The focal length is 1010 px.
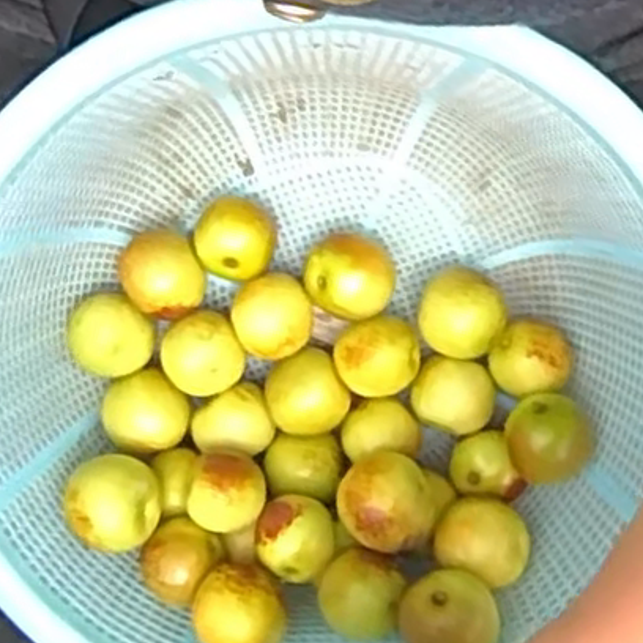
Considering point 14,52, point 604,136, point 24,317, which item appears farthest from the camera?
point 24,317

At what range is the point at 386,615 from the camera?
378 mm

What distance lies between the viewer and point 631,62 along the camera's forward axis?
328 mm

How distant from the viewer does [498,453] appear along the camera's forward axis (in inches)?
16.05

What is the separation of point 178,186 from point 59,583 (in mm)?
161

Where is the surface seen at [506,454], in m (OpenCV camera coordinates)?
(0.074, 0.053, 0.407)

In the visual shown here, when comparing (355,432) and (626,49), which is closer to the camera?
(626,49)

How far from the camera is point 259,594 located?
0.372 meters

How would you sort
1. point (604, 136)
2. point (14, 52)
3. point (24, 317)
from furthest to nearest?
1. point (24, 317)
2. point (14, 52)
3. point (604, 136)

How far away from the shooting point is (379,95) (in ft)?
1.273

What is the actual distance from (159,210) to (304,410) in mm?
101

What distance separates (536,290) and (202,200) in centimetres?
14.3

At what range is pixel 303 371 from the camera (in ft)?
1.330

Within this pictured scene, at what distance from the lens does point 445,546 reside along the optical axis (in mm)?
390

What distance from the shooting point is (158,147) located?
39.8 centimetres

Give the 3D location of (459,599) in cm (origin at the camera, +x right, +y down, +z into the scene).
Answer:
(5.0, 10.1, 36.8)

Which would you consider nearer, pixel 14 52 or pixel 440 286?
pixel 14 52

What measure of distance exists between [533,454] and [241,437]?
0.376 ft

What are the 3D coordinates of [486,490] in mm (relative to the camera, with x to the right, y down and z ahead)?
(66, 68, 408)

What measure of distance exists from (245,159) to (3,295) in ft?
0.356

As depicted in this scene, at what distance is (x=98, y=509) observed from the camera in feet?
1.240

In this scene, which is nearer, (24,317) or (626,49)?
(626,49)

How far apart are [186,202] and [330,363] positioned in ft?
0.289
